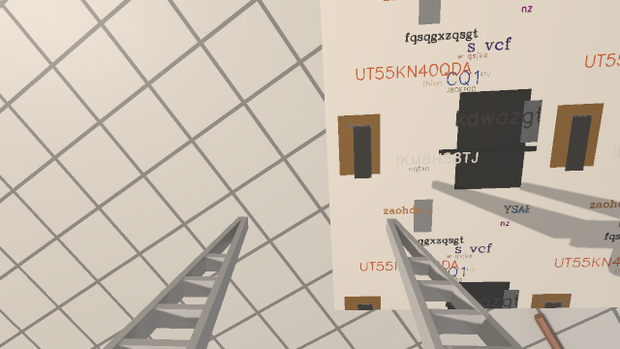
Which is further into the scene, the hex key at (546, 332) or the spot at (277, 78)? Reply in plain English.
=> The hex key at (546, 332) lies farther out.
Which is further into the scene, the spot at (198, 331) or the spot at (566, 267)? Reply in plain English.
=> The spot at (566, 267) lies farther out.
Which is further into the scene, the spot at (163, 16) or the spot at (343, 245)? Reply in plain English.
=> The spot at (343, 245) lies farther out.
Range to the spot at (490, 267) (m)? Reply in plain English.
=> The camera is 0.273 m from the spot at (490, 267).
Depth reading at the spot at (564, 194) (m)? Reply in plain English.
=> The depth is 0.254 m.
